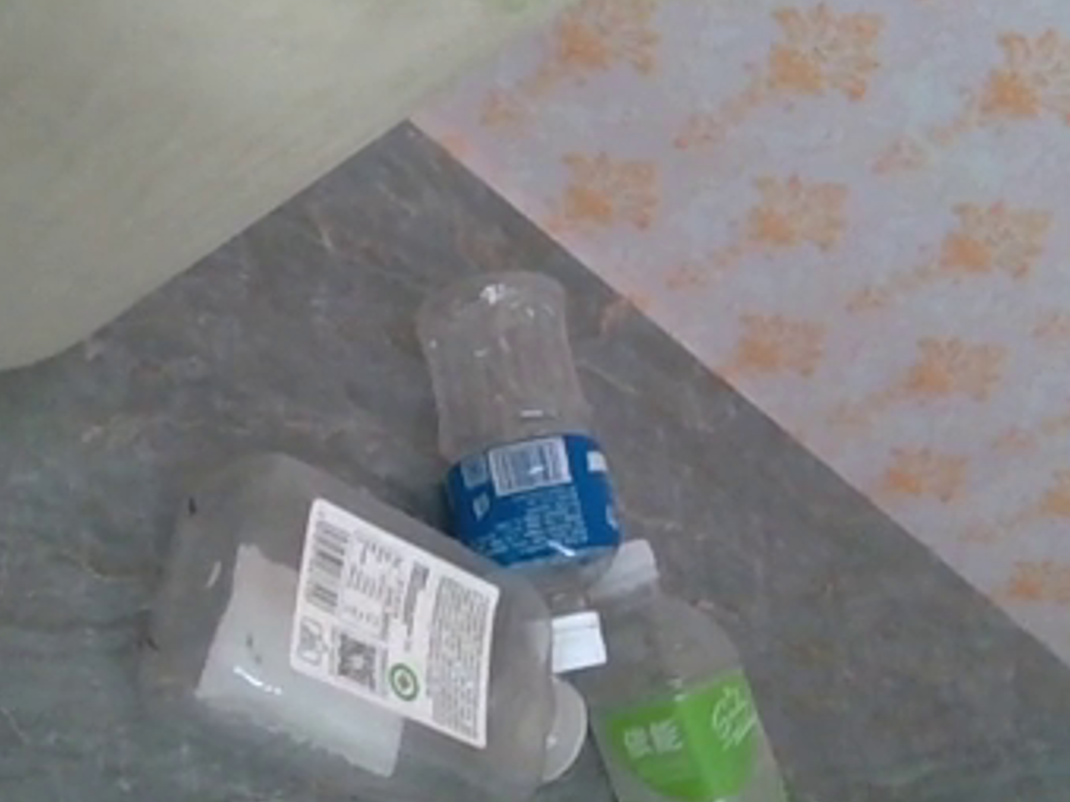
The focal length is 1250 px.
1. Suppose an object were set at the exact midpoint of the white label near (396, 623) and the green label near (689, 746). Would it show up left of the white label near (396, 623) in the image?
No.
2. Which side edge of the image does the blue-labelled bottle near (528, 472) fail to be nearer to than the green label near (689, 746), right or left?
Right.
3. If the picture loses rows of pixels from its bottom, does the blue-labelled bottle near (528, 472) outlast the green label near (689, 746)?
Yes.
